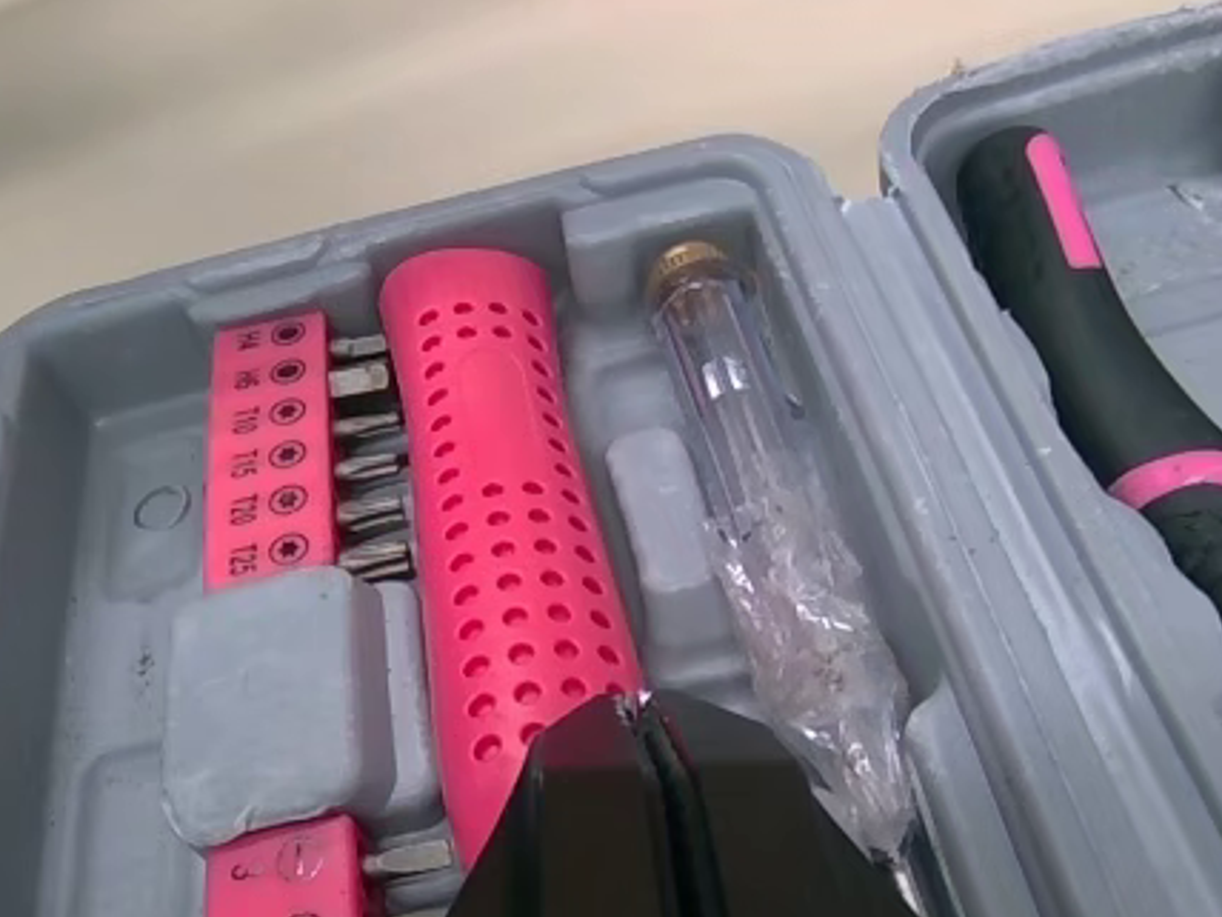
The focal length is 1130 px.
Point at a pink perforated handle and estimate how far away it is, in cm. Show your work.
Pixel: (518, 592)
Opposite edges: (420, 561), (601, 536)
Span in the image = √((601 − 420)² + (561 − 536)²) = 183 px
Physical span ≈ 2.1 cm
Distance from the camera = focal length × physical span / span in the image = 1130 × 2.1 / 183 = 13.0 cm
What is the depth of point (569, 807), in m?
0.078
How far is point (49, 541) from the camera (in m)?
0.150
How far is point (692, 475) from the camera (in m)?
0.135
